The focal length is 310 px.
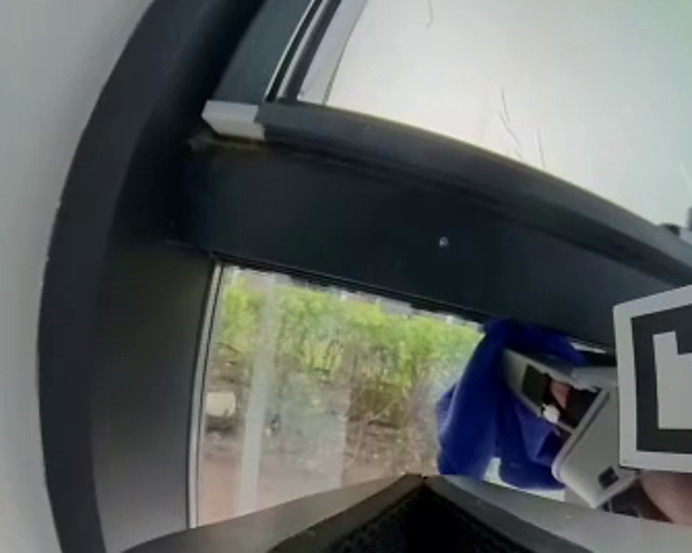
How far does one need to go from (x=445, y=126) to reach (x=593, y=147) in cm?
14.0

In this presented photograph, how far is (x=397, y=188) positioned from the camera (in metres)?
0.170

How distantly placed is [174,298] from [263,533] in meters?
0.168

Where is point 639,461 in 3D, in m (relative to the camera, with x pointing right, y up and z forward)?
(0.106, -0.067, 0.070)

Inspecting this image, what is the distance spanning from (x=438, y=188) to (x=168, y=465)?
26.9 centimetres

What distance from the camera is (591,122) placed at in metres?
0.218

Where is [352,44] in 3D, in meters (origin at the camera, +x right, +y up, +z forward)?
(-0.002, 0.194, 0.238)

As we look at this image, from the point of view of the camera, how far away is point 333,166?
0.172 meters

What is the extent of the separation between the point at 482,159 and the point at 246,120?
12.6 cm

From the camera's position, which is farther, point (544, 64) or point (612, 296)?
point (544, 64)

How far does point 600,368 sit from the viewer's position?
0.116m

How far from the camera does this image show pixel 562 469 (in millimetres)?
106

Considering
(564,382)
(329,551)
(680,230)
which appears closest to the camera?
(329,551)

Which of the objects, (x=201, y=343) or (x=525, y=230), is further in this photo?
(x=201, y=343)

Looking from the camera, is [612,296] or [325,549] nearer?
[325,549]

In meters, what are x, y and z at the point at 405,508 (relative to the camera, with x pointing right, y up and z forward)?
(0.016, -0.073, 0.080)

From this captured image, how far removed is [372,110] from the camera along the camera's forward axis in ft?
0.772

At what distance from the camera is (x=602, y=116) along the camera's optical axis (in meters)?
0.217

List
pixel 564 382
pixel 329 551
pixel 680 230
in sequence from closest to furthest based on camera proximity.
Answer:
pixel 329 551
pixel 564 382
pixel 680 230

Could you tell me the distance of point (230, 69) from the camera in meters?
0.163

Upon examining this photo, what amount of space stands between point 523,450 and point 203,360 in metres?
0.256

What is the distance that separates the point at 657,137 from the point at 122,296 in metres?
0.449

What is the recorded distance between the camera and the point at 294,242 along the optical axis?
173mm
